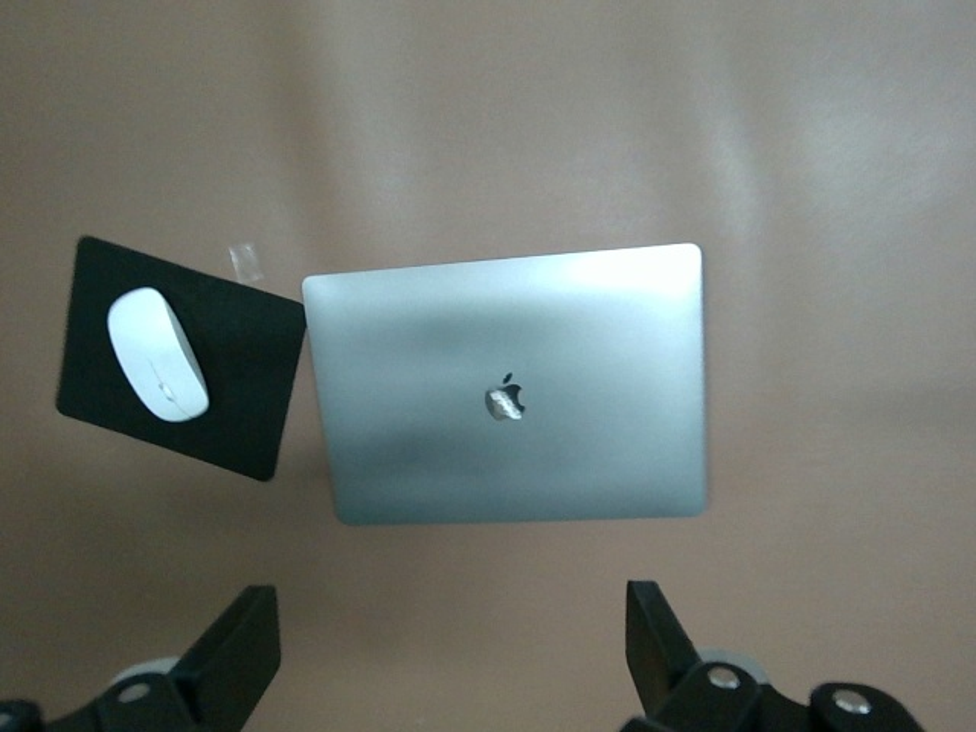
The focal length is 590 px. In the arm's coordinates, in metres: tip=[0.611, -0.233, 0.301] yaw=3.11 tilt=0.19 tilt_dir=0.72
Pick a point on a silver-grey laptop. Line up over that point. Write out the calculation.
Silver-grey laptop: at (526, 388)
Spot straight below the gripper: (533, 368)
Error right in the picture ~ -0.005 m
Error up in the picture ~ -0.016 m
Picture right, in the arm's axes = (cos(yaw), sin(yaw)) = (cos(3.11), sin(3.11)) = (-1.000, 0.032)
Picture up, in the arm's axes = (-sin(yaw), cos(yaw)) = (-0.032, -1.000)
Move = error right * picture right + error up * picture up = -0.005 * (-1.000, 0.032) + (-0.016) * (-0.032, -1.000) = (0.006, 0.016) m
Goal = tip + move = (0.611, -0.233) + (0.006, 0.016) = (0.617, -0.217) m
Length of the move = sqrt(0.006**2 + 0.016**2) = 0.017 m
Lined up to begin with (within 0.02 m)? 0.017 < 0.02, so yes
